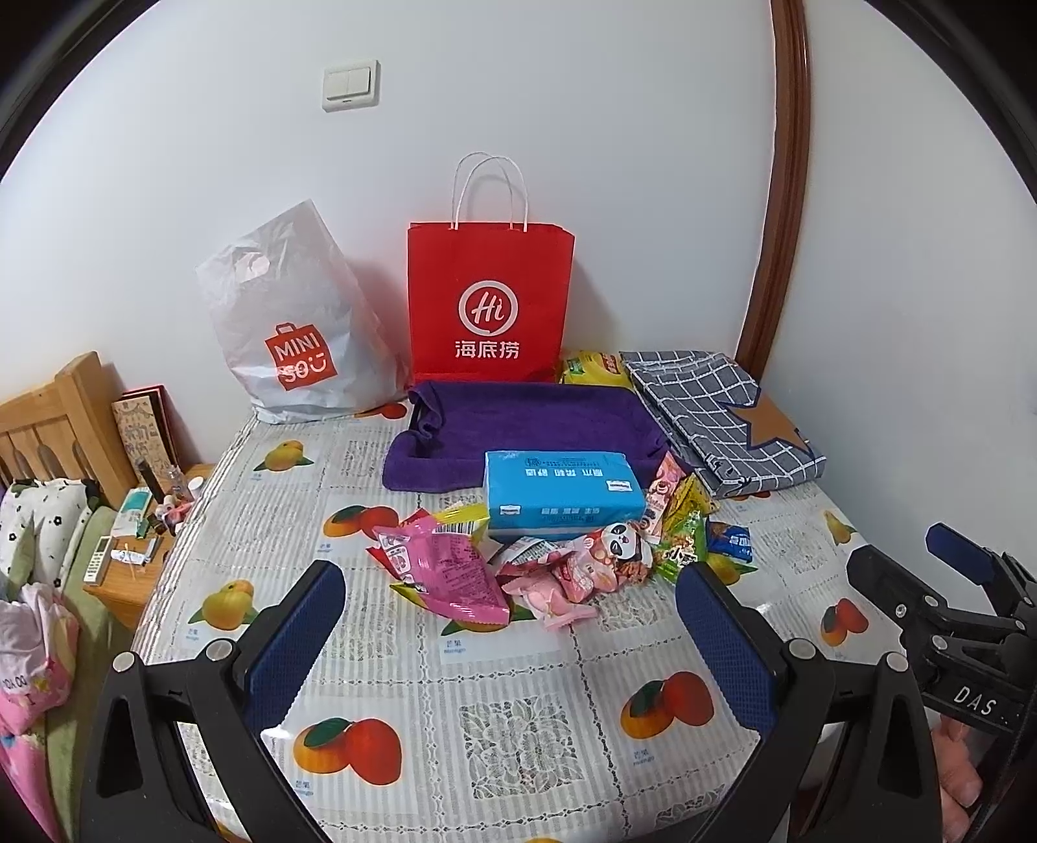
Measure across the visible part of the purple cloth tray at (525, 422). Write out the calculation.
Real size ≈ 34.7 cm
Edge pixels: (395, 437), (668, 441)
Apparent size = sqrt((668 - 395)^2 + (441 - 437)^2) = 273 px
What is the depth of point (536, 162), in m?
0.512
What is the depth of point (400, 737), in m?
0.223
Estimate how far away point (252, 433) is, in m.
0.513
